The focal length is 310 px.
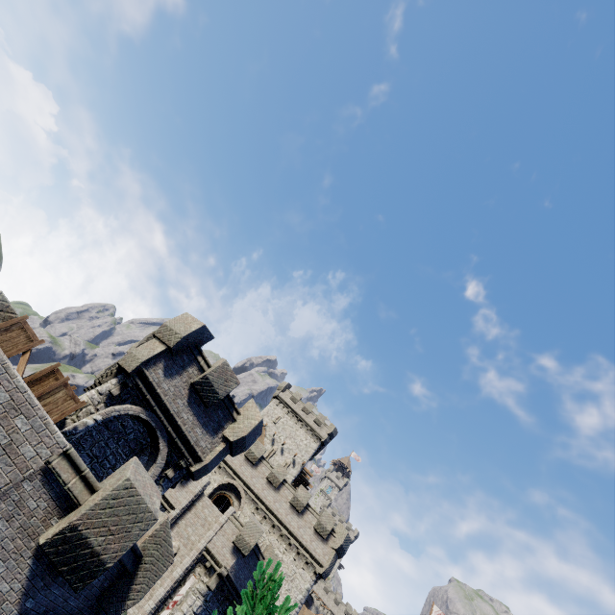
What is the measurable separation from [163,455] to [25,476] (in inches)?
243

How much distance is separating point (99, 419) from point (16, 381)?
16.8 feet

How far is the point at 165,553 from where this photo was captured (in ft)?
30.9

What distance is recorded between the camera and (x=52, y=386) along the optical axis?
33.6 feet

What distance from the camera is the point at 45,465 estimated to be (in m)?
6.91

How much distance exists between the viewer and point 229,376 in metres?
14.3

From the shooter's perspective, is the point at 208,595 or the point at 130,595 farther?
the point at 208,595

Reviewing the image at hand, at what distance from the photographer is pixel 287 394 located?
50.0 meters

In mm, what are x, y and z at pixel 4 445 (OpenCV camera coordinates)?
(-6470, 2943, 6562)

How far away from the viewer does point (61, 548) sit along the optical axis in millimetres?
6398

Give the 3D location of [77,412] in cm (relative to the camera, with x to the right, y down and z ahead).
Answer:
(-834, 381, 1115)

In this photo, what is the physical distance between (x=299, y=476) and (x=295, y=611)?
21.3 m

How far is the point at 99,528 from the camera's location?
6750 mm

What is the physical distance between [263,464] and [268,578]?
2747 centimetres

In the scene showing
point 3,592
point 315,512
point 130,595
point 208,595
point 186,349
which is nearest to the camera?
point 3,592

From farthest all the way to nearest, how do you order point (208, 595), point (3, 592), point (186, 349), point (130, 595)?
point (208, 595) > point (186, 349) > point (130, 595) > point (3, 592)

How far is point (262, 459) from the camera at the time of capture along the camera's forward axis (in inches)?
1201

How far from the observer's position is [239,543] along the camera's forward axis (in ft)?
71.7

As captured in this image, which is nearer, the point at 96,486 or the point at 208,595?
the point at 96,486

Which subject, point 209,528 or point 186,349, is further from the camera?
point 209,528

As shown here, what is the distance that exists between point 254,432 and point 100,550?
8.19 m

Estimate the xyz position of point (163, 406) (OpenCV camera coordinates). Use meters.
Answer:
(-5.91, 4.09, 12.64)

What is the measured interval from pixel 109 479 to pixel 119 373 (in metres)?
5.80
